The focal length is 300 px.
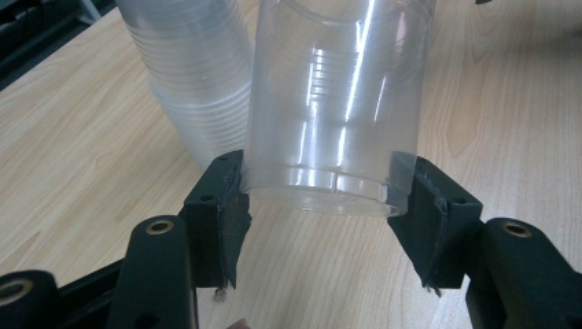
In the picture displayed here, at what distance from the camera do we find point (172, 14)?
133 millimetres

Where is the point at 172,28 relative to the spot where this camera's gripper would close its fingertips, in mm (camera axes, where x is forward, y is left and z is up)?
(24, 65, 71)

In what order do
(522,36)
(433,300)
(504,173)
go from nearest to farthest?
(433,300) < (504,173) < (522,36)

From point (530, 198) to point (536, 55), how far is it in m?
0.172

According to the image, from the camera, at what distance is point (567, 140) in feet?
0.779

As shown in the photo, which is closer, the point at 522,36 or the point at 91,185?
the point at 91,185

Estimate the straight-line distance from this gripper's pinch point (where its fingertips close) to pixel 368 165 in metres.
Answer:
0.037

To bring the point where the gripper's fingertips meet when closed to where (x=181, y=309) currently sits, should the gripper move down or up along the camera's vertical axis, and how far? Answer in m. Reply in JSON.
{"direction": "down", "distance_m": 0.016}

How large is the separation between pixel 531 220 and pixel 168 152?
0.947 feet

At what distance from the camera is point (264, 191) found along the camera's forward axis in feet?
0.279

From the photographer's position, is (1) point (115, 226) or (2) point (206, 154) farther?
(1) point (115, 226)

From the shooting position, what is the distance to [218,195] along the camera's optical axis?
0.251 feet

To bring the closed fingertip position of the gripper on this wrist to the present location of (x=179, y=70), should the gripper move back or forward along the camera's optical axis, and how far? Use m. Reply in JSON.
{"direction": "forward", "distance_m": 0.039}

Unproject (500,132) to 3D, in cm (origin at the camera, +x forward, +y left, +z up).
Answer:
(24.8, -17.5, 2.7)

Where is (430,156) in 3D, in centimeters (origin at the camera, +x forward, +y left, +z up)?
(24.1, -11.3, 0.6)

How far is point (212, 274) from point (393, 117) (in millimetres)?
64

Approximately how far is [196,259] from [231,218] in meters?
0.014

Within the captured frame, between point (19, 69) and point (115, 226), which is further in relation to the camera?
point (19, 69)

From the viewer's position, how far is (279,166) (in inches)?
3.14

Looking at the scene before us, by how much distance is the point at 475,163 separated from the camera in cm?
23.4

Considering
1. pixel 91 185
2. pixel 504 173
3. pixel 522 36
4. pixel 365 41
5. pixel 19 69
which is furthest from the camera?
pixel 19 69

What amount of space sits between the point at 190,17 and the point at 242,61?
0.038 meters

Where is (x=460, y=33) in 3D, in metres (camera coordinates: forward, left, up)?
(0.325, -0.186, 0.145)

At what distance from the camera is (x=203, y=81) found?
0.158 meters

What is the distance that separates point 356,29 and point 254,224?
17.2cm

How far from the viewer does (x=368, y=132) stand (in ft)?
0.259

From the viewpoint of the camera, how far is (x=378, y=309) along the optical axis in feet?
0.600
